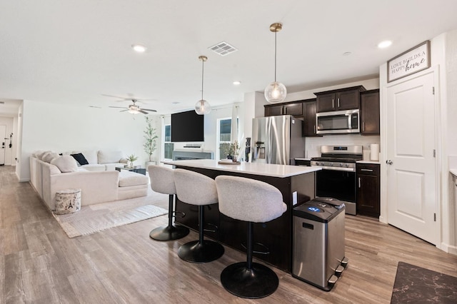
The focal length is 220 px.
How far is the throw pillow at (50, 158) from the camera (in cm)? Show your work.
Endpoints: (45, 161), (56, 152)
True size ≈ 30.9 cm
Size in the image = √((56 - 45)² + (161 - 152)²) = 14 px
Distance = focal length × true size / size in the image = 220 × 30.9 / 14 = 485.6 cm
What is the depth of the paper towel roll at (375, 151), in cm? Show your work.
Endpoints: (374, 143), (374, 161)
True size ≈ 31.5 cm
Size in the image = 161 - 143 = 18 px
Distance = focal length × true size / size in the image = 220 × 31.5 / 18 = 385.0 cm
